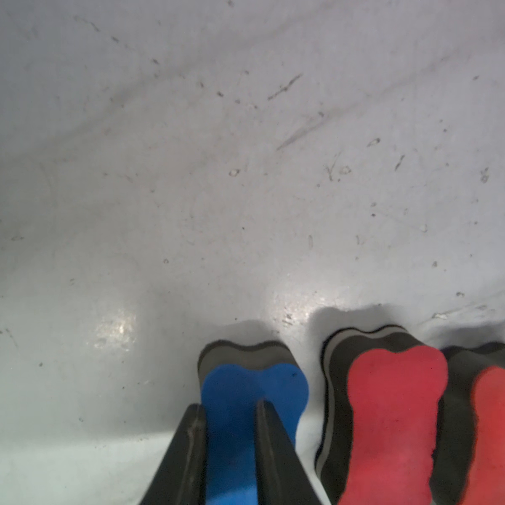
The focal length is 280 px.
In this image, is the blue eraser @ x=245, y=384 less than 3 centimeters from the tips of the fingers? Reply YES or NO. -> YES
